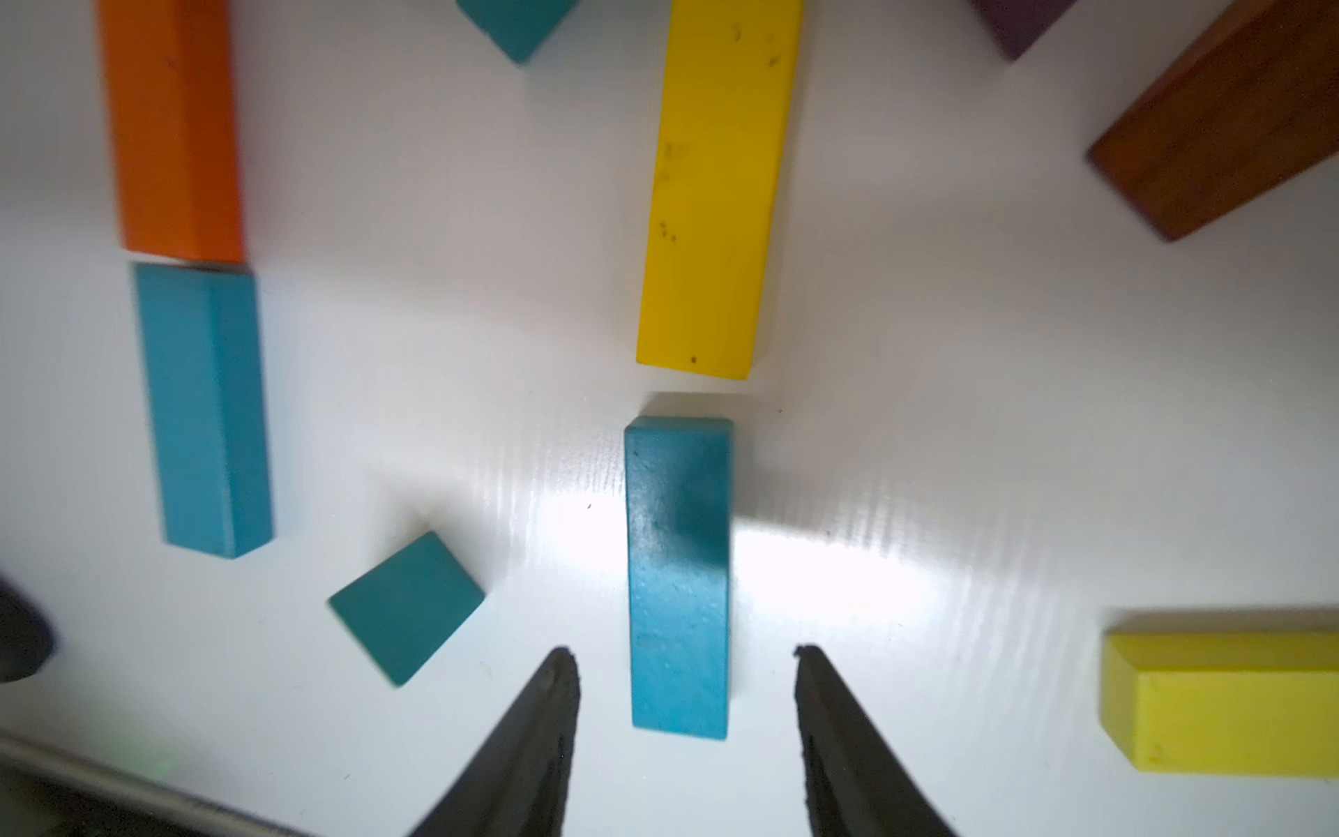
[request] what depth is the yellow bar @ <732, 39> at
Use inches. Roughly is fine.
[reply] Roughly 4 in.
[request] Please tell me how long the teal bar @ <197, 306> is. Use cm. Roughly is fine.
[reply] Estimated 9 cm.
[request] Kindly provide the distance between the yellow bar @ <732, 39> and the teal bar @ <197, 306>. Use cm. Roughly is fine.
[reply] That's roughly 17 cm.
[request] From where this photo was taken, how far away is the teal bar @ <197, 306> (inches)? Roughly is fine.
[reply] Close to 6 in.
